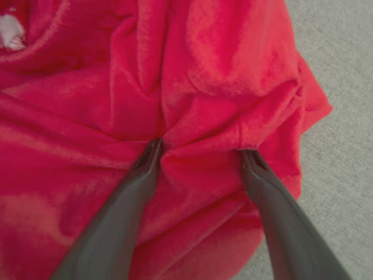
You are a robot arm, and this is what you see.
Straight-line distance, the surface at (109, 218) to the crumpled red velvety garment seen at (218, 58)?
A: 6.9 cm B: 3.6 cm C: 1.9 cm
A
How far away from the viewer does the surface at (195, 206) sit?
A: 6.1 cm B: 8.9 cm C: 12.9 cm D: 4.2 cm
B
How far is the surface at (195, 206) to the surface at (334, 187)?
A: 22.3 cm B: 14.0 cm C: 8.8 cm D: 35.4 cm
C
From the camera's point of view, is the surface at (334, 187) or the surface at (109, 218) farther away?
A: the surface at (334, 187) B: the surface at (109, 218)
A
